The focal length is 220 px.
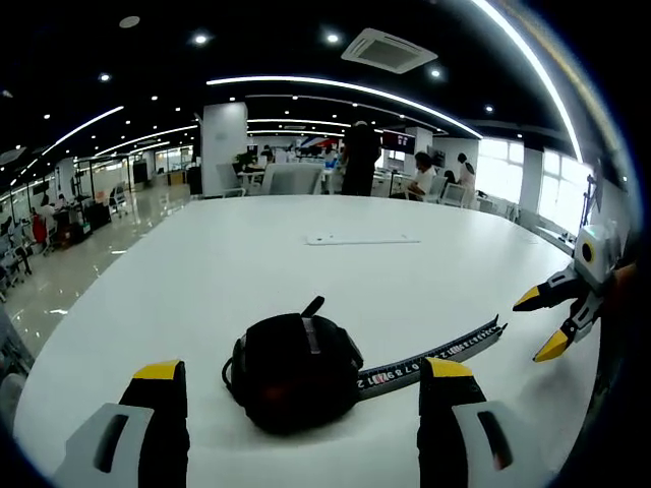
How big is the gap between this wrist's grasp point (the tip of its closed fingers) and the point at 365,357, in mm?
100

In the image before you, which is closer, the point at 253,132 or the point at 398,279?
the point at 398,279

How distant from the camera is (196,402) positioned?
5.19 inches

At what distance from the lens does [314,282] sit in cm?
31.4

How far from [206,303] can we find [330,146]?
17.989 feet

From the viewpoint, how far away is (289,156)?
5.03 metres

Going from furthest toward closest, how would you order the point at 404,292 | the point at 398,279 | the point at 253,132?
1. the point at 253,132
2. the point at 398,279
3. the point at 404,292

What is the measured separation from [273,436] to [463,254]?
53.7cm

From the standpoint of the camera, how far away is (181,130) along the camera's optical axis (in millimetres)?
4253

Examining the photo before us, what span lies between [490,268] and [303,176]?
108.3cm

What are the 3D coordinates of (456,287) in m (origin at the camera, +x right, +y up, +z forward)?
(0.244, -0.050, 0.315)

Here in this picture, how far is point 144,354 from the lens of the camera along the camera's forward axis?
0.522 ft

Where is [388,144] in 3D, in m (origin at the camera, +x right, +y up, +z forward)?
(1.831, 2.858, 4.693)

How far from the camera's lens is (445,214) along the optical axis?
88.1 cm

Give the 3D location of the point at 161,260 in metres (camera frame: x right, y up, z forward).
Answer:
(-0.297, -0.005, 0.339)

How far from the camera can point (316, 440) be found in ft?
0.39

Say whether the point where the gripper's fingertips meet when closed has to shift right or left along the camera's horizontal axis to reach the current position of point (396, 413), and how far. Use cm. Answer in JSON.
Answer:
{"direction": "right", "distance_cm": 6.4}

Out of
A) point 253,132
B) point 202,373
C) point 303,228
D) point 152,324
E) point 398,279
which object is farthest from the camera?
point 253,132

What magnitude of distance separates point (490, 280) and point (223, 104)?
5.63 meters

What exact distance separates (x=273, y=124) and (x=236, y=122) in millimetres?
1156

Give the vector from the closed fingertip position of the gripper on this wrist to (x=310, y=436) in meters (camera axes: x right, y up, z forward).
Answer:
(-0.007, -0.075, 0.005)

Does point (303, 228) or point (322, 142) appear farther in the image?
point (322, 142)

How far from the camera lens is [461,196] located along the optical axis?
3.32 meters

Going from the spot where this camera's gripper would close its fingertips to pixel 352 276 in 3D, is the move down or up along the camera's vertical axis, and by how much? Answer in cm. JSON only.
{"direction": "up", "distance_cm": 3.0}

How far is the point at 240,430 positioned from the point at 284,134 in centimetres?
616.0

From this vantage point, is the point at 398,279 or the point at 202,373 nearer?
the point at 202,373

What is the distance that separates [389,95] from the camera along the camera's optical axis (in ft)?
11.04
